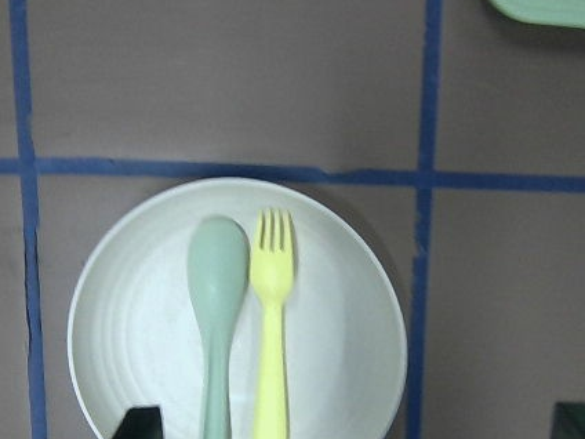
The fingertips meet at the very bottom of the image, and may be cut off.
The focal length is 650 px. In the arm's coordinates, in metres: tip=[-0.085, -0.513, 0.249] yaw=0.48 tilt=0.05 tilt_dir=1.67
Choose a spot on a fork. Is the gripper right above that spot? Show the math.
Fork: pixel (272, 264)
Going straight down, the gripper lands at: (330, 265)
Error right in the image ~ -0.034 m
Error up in the image ~ 0.004 m
Image right, in the arm's axes = (cos(yaw), sin(yaw)) = (cos(0.48), sin(0.48)) = (0.887, 0.462)
Image up, in the arm's axes = (-sin(yaw), cos(yaw)) = (-0.462, 0.887)
Move = error right * image right + error up * image up = -0.034 * (0.887, 0.462) + 0.004 * (-0.462, 0.887) = (-0.032, -0.012) m
Goal = tip + move = (-0.085, -0.513) + (-0.032, -0.012) = (-0.117, -0.525) m
Distance to move = sqrt((-0.032)**2 + (-0.012)**2) = 0.034 m
Lined up (within 0.02 m)? 0.034 >= 0.02, so no
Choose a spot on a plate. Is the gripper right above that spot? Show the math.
Plate: pixel (134, 337)
Going straight down, the gripper lands at: (330, 265)
Error right in the image ~ -0.121 m
Error up in the image ~ -0.043 m
Image right, in the arm's axes = (cos(yaw), sin(yaw)) = (cos(0.48), sin(0.48)) = (0.887, 0.462)
Image up, in the arm's axes = (-sin(yaw), cos(yaw)) = (-0.462, 0.887)
Move = error right * image right + error up * image up = -0.121 * (0.887, 0.462) + (-0.043) * (-0.462, 0.887) = (-0.087, -0.094) m
Goal = tip + move = (-0.085, -0.513) + (-0.087, -0.094) = (-0.172, -0.607) m
Distance to move = sqrt((-0.087)**2 + (-0.094)**2) = 0.128 m
Lined up (within 0.02 m)? 0.128 >= 0.02, so no
